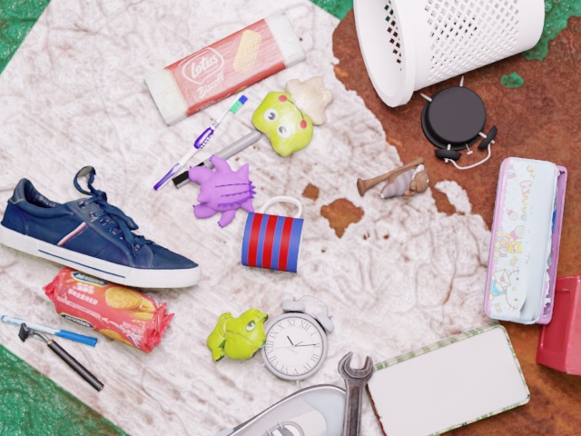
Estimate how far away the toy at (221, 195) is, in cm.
115.5
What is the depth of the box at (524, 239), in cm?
110.5
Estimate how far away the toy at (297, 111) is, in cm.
116.4
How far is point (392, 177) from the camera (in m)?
1.128
